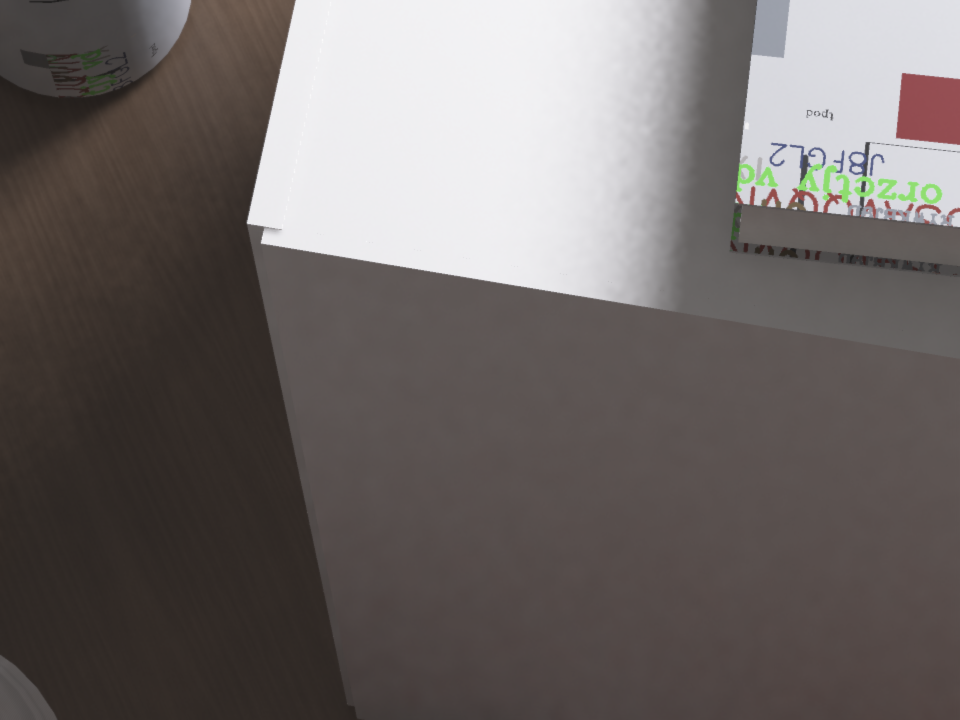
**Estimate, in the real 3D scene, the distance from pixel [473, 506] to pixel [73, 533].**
27.4 cm

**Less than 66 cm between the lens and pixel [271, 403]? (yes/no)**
no

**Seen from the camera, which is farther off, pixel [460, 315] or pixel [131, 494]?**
pixel [131, 494]

